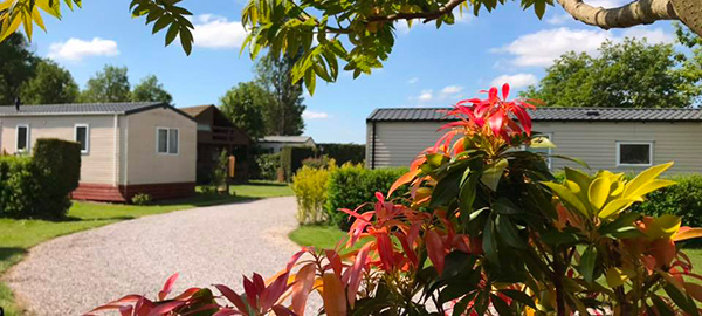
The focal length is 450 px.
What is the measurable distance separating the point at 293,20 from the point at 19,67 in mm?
53668

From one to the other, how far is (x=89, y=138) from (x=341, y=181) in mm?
10673

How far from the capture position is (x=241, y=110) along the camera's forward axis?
36500 millimetres

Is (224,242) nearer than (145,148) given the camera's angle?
Yes

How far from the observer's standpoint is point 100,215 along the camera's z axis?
12.2 meters

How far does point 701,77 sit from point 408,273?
934 inches

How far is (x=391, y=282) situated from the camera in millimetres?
860

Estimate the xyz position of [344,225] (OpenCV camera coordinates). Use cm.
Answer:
(-14, 148, 1003)

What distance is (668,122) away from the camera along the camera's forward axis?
13.0m

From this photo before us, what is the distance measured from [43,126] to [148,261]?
12.4 m

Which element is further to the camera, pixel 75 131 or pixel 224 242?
pixel 75 131

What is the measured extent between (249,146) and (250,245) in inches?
885

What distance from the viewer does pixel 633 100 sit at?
31.0m

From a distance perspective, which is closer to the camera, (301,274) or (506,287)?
(301,274)

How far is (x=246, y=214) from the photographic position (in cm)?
1297

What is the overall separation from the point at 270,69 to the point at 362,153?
67.3 feet

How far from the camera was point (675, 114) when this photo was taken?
43.4 ft

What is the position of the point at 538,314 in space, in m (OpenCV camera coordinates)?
(0.42, 0.35, 1.03)

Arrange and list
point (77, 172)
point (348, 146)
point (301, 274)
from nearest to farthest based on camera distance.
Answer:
point (301, 274) → point (77, 172) → point (348, 146)

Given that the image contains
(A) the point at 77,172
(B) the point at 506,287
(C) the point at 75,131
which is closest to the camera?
(B) the point at 506,287

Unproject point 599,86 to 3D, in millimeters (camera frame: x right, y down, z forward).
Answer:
(17523, -5071, 32062)

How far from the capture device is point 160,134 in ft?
56.7

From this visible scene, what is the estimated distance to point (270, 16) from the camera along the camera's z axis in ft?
4.50
